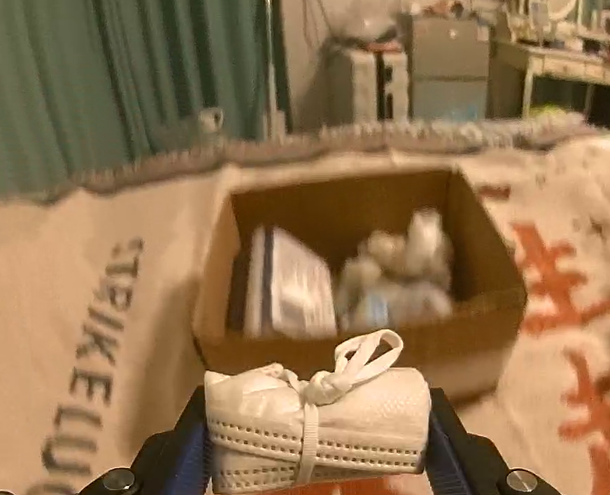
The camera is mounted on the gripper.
Locate a packet with one point. If it isn't there, say "n/a". -> x=294, y=287
In this image, is the spot at pixel x=94, y=29 over 100 inches away from the camera? Yes or no? -> no
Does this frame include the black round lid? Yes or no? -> no
how far away is the spot at pixel x=564, y=156 from the camera in this shot
A rough figure will do. Answer in a sentence. -> The spot at pixel x=564, y=156 has a depth from the camera of 21 inches.
Where in the image do you see a cream blanket, and how far from the camera (in inches)? If it isn't there, say "n/a". -> x=112, y=378, 14 inches
Can you see a small fridge? Yes or no? -> yes
Tell me the distance from the viewpoint to the dressing table. A rough figure will do. Answer in a sentence. If it isn't there, say "n/a". -> The distance between the lens and the dressing table is 68 inches.
